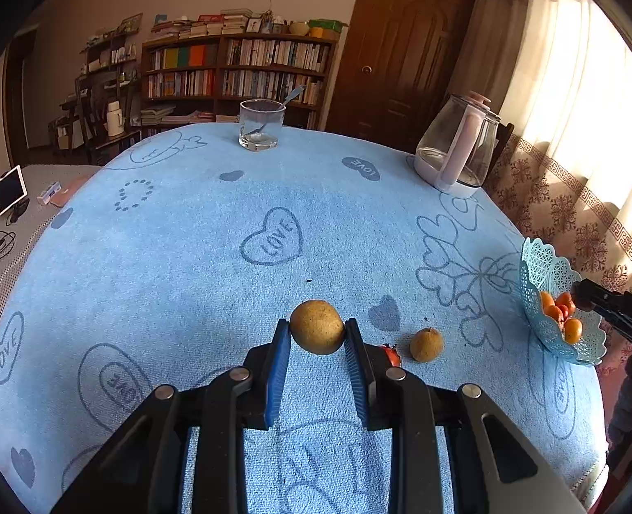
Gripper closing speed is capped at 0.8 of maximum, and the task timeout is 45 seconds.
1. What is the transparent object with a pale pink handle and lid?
It is a glass pitcher.
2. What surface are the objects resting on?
A light blue patterned cloth
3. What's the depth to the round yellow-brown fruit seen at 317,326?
Roughly 10.7cm.
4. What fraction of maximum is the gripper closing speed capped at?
The gripper closing speed is capped at 0.8 of maximum.
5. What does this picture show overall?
A two-fingered black gripper reaches toward a small round yellow-brown item in a home with bookshelves, a glass pitcher and a bowl of small orange and red items.
